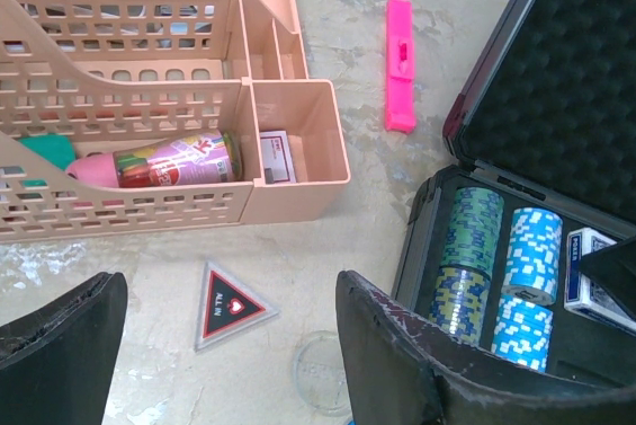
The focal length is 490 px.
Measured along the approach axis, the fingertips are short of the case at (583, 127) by 23 cm.
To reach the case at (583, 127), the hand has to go right.
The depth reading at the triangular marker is 37 cm.
